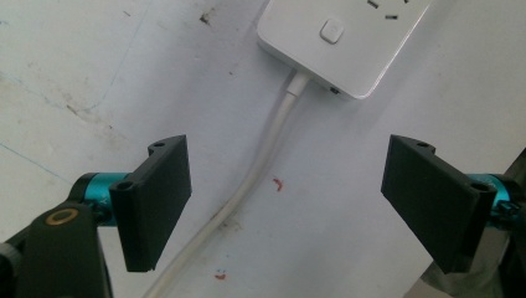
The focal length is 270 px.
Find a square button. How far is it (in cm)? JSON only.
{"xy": [334, 30], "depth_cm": 16.6}
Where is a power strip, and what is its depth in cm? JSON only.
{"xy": [347, 42], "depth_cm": 16.8}
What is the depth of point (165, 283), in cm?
23.2
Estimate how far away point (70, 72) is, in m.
0.205
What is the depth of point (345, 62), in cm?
17.0
